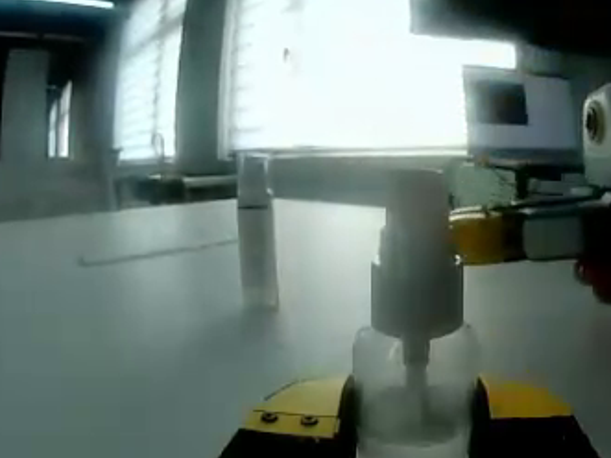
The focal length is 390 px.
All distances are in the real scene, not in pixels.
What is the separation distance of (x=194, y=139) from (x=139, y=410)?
2598mm

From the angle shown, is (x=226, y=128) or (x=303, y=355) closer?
(x=303, y=355)

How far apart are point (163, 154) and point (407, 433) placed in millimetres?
3194

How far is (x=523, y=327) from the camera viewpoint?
0.240 meters

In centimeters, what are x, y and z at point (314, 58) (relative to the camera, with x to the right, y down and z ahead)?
(1.7, -80.4, 175.3)

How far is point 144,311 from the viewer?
311 millimetres

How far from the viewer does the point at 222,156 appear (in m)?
2.367

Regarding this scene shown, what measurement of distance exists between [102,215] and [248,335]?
907 millimetres

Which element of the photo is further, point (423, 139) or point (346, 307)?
point (423, 139)

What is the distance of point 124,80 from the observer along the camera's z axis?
3.695 metres

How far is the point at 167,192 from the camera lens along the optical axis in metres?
2.042

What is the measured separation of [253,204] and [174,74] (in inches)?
118.19

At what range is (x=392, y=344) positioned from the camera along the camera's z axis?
88 millimetres

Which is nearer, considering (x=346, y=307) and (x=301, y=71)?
(x=346, y=307)

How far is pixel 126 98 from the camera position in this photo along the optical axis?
143.27 inches

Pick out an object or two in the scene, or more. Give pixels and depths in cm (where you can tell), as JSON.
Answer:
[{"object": "cover", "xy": [253, 180], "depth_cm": 30.2}, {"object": "clear pump bottle", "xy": [408, 457]}, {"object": "white table", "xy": [35, 355]}]

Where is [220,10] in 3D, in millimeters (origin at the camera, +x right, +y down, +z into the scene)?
(-641, -1423, 2312)

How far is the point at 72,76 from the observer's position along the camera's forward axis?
463.3 centimetres
